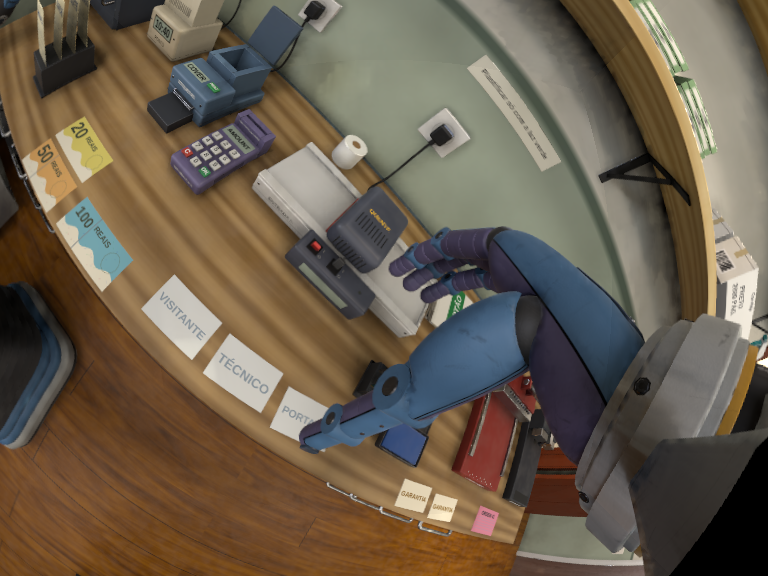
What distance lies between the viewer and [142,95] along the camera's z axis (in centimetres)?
32.5

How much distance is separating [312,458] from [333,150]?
2.004 feet

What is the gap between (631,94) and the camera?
27.3 cm

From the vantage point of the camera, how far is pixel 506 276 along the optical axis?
0.10 meters

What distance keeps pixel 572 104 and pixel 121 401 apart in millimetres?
1602

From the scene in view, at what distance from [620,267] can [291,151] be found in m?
0.81

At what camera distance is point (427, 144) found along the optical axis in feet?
1.84

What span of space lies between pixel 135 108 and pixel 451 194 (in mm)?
703

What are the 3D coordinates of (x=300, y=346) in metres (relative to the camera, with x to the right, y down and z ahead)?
(-0.131, 0.092, 0.436)

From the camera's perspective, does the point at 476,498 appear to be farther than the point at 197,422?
No

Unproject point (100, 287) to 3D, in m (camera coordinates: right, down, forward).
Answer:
(-0.377, -0.001, 0.255)

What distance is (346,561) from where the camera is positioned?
41.19 inches

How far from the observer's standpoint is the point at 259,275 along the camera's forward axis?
1.391 ft

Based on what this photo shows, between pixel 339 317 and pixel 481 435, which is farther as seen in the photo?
pixel 481 435

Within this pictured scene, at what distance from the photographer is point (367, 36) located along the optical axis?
446 mm

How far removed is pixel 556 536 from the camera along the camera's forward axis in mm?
1815

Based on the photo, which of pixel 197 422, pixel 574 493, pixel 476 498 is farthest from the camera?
pixel 574 493

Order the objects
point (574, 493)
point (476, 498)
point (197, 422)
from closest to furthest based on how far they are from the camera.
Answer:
point (476, 498)
point (197, 422)
point (574, 493)

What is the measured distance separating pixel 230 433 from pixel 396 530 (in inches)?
44.57

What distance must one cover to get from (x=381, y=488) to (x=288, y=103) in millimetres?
831

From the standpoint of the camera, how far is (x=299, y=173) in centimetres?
47.7

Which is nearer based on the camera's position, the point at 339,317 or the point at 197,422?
the point at 339,317

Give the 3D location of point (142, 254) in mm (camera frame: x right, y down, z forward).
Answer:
(-339, -47, 307)
